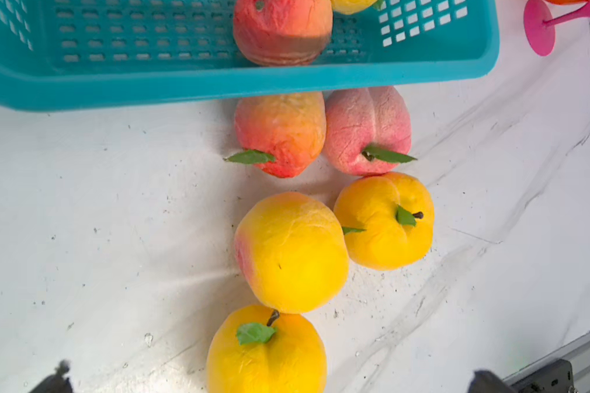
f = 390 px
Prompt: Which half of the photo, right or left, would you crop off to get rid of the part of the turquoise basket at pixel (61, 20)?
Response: left

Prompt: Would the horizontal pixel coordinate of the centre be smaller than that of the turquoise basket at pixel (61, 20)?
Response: no

